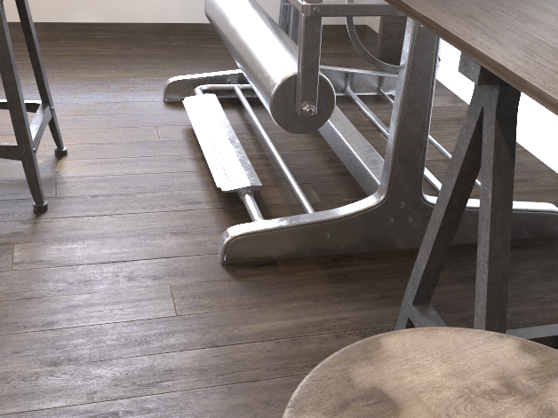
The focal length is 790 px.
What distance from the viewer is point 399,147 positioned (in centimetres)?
171

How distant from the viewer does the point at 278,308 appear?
5.24 feet

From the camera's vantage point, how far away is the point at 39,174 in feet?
6.22

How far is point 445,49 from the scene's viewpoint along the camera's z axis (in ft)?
9.64

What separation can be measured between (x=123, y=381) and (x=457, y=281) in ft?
2.48

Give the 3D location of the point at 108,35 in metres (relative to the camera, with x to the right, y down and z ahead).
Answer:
(-0.69, -0.71, 3.25)

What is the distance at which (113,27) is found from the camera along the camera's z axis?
3360 mm

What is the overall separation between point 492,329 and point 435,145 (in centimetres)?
139

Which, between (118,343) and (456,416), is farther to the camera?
(118,343)

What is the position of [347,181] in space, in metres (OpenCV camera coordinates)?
(0.19, -0.08, 2.15)

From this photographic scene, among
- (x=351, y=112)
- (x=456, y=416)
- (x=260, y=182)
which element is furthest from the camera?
(x=351, y=112)

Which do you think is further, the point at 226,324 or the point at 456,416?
the point at 226,324

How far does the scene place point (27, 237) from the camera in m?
1.79

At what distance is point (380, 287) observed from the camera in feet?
5.53

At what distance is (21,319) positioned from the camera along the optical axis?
1524mm

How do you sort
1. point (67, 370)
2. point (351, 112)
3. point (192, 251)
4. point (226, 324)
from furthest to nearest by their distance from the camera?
point (351, 112) > point (192, 251) > point (226, 324) > point (67, 370)

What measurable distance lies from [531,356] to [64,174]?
1.64 m

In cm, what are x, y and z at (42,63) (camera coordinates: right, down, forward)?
(-60, -37, 204)

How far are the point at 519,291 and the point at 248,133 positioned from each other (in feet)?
3.39

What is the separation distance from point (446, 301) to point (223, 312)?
470 mm

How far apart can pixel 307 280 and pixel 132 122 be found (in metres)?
0.99

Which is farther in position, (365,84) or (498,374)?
(365,84)

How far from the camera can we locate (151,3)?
11.3 feet
